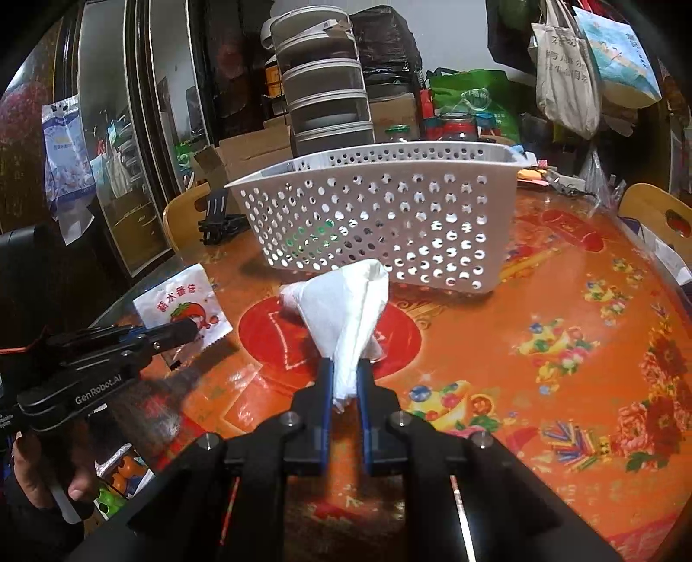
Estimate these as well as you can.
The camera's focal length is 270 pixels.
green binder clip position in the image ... Not found
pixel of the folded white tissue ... 346,311
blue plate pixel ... Blue plate not found
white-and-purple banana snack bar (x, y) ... No white-and-purple banana snack bar in this image
